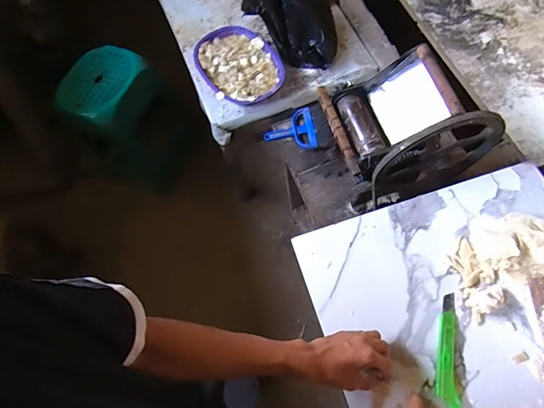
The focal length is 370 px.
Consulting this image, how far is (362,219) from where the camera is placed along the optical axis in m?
0.683

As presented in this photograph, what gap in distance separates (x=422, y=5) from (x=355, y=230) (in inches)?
36.58

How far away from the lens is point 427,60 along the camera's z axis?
27.85 inches

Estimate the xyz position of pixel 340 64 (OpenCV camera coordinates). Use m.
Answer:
(0.218, -0.438, 1.149)

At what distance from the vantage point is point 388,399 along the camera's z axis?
55.8cm

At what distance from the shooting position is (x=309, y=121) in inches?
40.62

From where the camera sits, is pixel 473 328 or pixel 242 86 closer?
pixel 473 328

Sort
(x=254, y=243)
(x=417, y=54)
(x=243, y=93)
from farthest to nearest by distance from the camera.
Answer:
(x=254, y=243) > (x=243, y=93) > (x=417, y=54)

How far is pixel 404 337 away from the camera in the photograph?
0.590 m

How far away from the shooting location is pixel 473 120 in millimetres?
609

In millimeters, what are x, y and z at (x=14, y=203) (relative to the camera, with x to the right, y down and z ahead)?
(-1118, -1, 1651)

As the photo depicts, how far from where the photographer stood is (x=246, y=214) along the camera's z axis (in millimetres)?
1624

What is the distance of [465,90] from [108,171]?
149.9 cm

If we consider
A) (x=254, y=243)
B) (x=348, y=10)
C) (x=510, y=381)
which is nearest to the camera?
(x=510, y=381)

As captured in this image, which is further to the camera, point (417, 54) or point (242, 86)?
point (242, 86)

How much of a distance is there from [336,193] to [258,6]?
562 millimetres

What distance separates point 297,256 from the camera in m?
0.666

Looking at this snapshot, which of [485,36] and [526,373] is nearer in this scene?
[526,373]

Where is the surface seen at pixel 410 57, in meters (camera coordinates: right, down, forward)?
(0.285, -0.300, 0.745)

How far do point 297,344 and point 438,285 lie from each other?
278mm

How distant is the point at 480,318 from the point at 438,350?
0.090 metres

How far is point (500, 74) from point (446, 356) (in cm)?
88.1

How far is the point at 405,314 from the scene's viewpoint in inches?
23.85
